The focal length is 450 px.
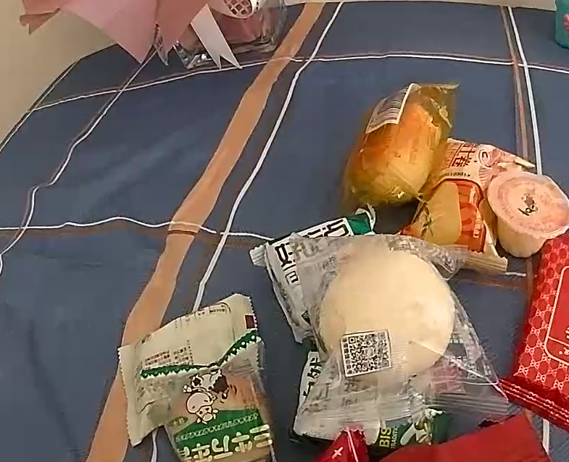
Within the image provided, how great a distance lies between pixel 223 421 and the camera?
0.594 ft

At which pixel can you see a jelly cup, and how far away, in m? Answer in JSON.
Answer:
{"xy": [530, 209], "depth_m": 0.207}

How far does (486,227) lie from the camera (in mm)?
211

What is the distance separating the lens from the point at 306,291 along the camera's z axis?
0.220 m

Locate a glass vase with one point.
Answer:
(254, 30)

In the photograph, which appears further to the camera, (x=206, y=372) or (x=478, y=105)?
(x=478, y=105)

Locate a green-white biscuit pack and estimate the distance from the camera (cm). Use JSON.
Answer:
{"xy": [203, 384], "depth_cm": 18.7}

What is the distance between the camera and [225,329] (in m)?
0.228

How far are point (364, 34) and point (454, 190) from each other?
27.9cm

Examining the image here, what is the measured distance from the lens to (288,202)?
0.296 metres

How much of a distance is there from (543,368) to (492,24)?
0.383 meters

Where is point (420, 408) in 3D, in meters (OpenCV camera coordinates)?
(0.057, 0.071, 0.167)

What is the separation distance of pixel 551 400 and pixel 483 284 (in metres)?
0.074

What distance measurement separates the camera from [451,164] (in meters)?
0.242

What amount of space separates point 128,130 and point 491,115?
0.330m

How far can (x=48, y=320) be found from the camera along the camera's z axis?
0.289 m

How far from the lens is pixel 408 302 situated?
6.40 inches

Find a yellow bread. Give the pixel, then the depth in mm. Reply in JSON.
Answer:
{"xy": [401, 145], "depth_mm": 245}

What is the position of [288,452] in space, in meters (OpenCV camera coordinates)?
(0.002, 0.103, 0.189)

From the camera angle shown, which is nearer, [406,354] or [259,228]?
[406,354]

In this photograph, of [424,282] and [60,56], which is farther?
[60,56]
